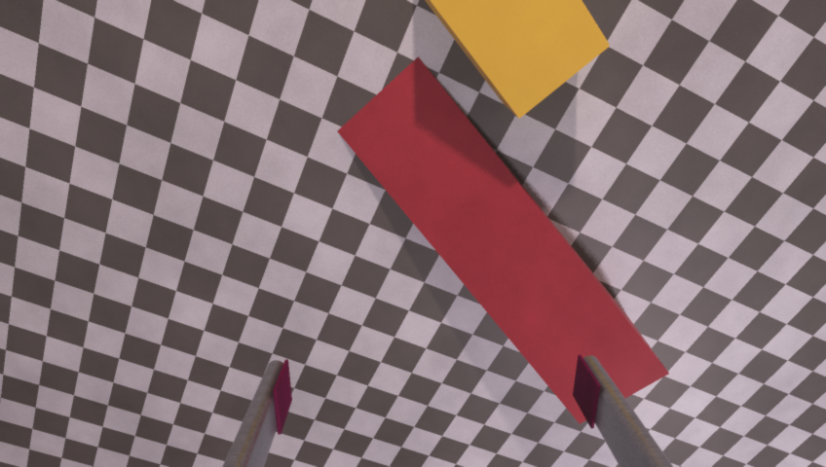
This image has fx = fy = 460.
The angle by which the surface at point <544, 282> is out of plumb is 75°.
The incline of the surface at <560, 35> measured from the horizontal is 0°.
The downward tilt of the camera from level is 65°.
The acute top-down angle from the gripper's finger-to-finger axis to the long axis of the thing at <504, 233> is 49°.
